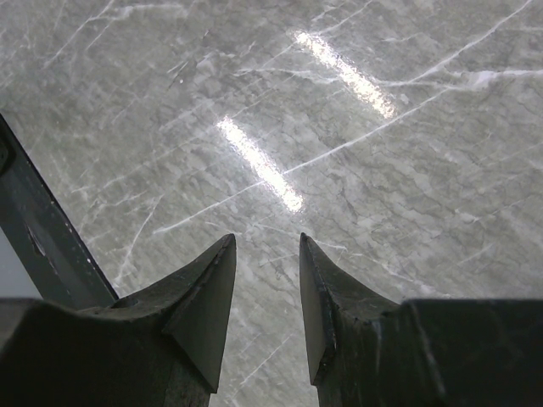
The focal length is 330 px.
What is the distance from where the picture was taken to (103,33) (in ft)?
1.333

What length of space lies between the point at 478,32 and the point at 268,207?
0.220 metres

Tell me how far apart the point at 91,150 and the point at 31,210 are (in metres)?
0.153

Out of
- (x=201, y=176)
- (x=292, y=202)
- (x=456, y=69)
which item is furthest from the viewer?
(x=201, y=176)

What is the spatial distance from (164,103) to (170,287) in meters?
0.327

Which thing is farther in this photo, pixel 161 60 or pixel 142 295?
pixel 161 60

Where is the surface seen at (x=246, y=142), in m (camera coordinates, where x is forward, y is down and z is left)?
(0.330, -0.059, 0.031)

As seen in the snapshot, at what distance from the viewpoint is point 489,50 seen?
0.242 metres

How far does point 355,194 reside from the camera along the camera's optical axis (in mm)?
289

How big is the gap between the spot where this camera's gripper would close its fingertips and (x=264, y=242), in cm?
18.0

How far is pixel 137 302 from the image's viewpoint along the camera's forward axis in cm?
7.7

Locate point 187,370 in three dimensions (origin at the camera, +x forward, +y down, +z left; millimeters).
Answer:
(77, 39, 21)

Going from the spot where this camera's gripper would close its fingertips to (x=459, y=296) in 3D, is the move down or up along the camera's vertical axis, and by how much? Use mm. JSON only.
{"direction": "down", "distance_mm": 56}

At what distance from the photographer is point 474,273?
0.254m

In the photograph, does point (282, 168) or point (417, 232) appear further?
point (282, 168)

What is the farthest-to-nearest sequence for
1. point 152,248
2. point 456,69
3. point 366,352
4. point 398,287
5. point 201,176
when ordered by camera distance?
1. point 152,248
2. point 201,176
3. point 398,287
4. point 456,69
5. point 366,352

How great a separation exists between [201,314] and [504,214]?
0.244m

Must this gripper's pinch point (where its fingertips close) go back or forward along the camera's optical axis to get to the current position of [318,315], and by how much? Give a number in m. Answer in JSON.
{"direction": "back", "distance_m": 0.070}

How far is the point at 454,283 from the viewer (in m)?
0.260

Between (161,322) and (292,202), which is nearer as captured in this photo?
(161,322)

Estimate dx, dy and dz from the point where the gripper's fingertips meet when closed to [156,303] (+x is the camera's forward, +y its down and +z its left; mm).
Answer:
(-74, 5, 22)

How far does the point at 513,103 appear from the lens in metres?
0.238

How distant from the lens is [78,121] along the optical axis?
433 mm

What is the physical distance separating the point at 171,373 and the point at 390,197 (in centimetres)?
24.3

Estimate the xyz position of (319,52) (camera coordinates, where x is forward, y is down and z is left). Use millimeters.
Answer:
(295, -133, -37)

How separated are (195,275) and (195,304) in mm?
15

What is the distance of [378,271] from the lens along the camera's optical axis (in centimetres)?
28.4
